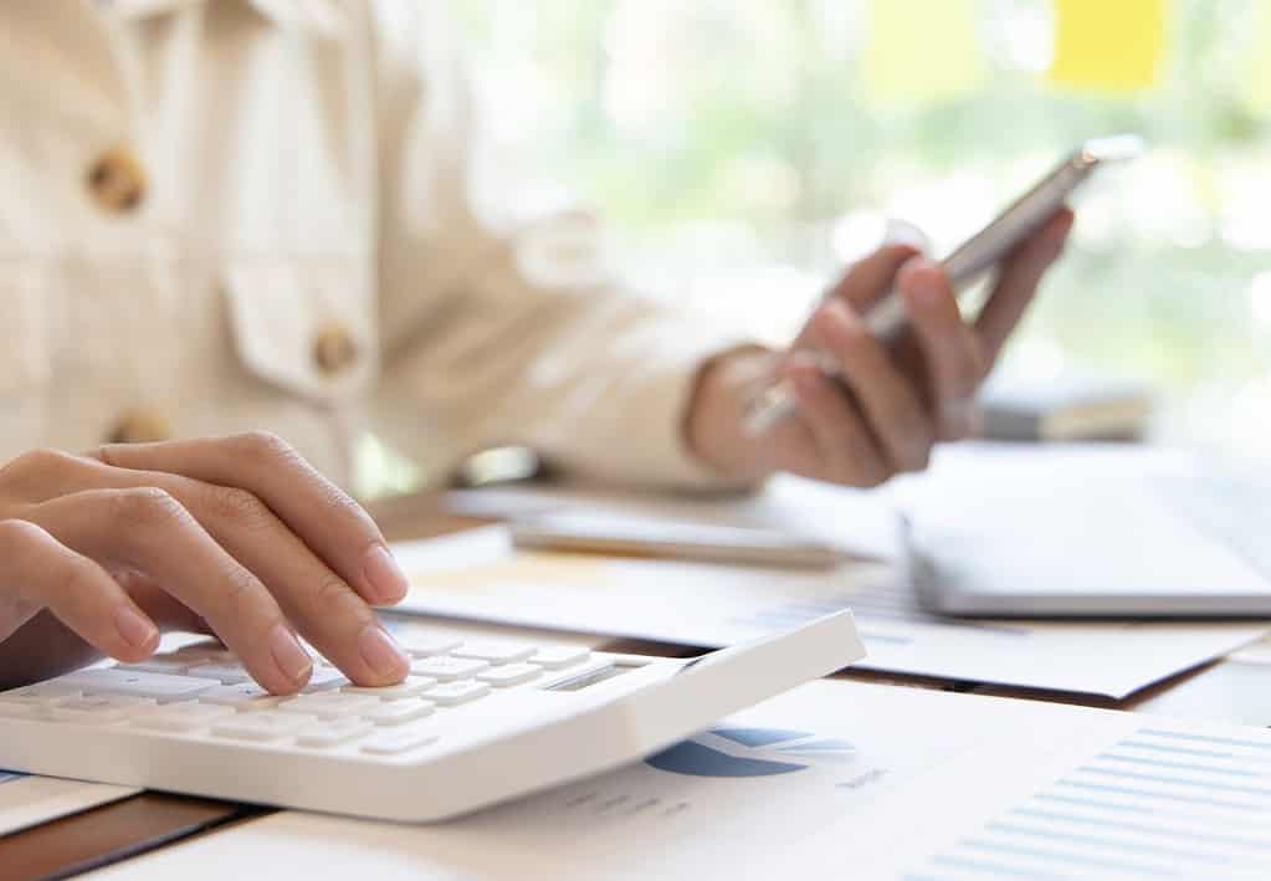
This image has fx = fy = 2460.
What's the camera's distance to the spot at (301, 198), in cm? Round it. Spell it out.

ninety-seven centimetres

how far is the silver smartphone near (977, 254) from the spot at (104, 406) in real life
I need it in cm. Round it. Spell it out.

thirty-three centimetres

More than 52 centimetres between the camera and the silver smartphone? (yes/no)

yes

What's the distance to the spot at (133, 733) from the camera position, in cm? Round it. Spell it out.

forty-eight centimetres

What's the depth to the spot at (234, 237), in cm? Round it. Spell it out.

ninety-three centimetres

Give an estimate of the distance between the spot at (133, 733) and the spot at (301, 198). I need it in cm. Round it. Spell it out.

fifty-one centimetres

